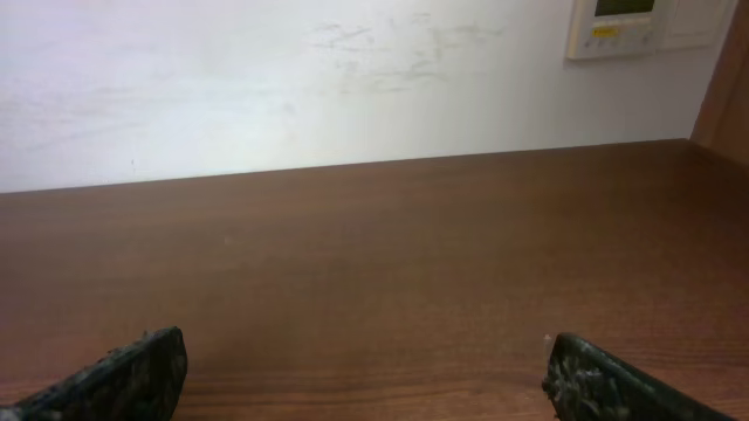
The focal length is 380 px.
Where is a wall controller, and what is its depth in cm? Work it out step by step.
Position in the image: (620, 27)
Edges: (570, 29), (720, 29)
Size in the image = 720 - 570 = 150 px
True size ~ 22.1 cm
Distance = focal length * true size / size in the image = 380 * 22.1 / 150 = 56.0 cm
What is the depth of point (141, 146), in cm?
59.5
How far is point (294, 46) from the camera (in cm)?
53.4
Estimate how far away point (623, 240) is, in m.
0.40
